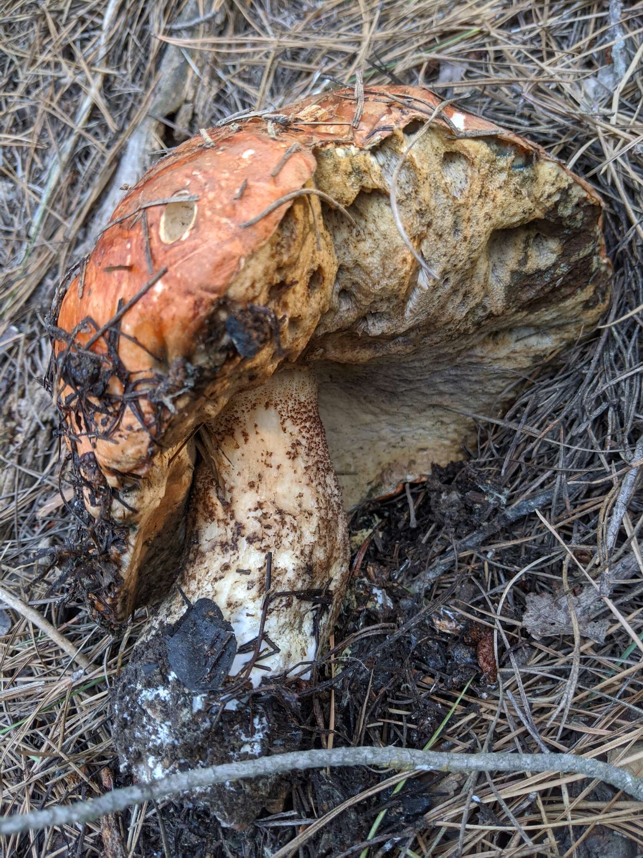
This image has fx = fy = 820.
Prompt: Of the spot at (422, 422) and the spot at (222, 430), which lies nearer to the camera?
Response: spot at (222, 430)

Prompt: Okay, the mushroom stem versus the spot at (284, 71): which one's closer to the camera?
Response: mushroom stem

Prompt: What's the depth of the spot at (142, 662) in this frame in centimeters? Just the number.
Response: 22.1

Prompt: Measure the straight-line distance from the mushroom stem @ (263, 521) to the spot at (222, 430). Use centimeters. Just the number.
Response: 2.8

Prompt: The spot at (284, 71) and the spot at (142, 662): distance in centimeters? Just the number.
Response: 22.4

